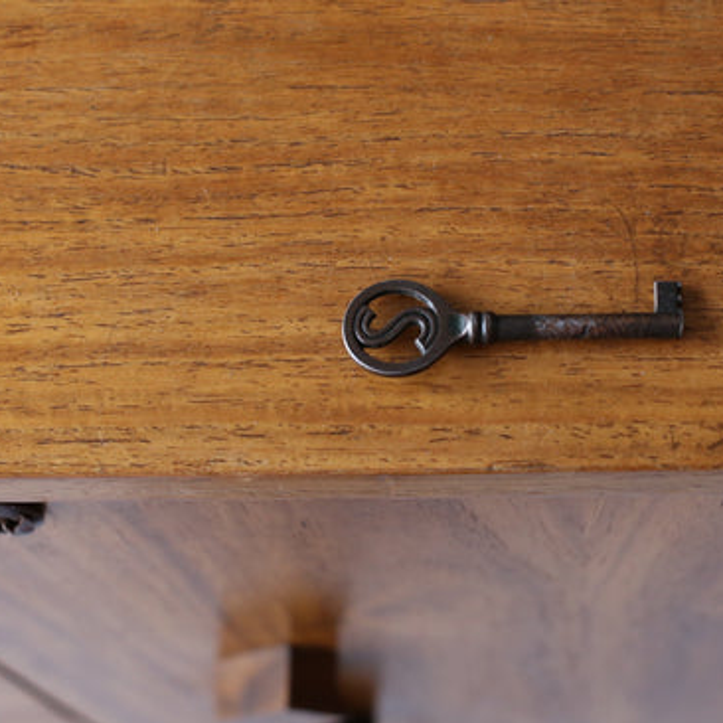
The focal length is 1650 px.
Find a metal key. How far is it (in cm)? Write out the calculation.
Location: (490, 326)
Opposite edges: (344, 330), (684, 315)
Size in pixels = sqrt((684 - 344)^2 + (330 - 315)^2) = 340 px
Actual size: about 6.5 cm
Depth = focal length * actual size / size in pixels = 1650 * 6.5 / 340 = 31.5 cm
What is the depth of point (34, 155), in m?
0.335
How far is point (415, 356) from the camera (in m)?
0.322
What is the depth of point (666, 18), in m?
0.336
